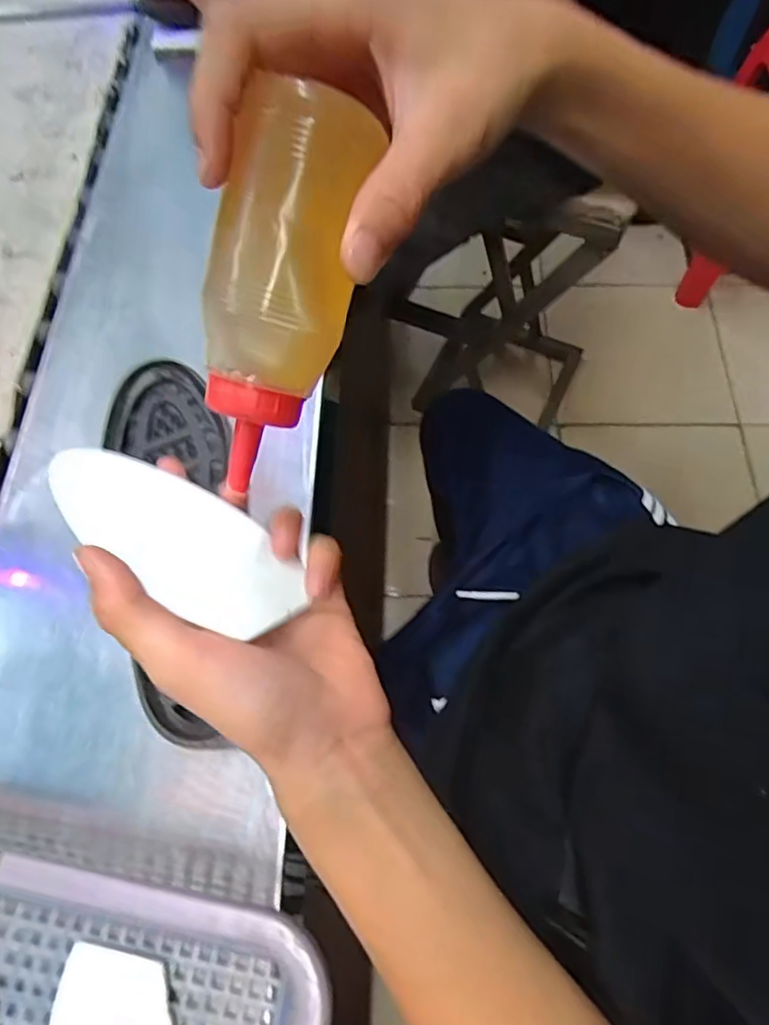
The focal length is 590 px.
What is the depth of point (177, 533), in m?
0.259
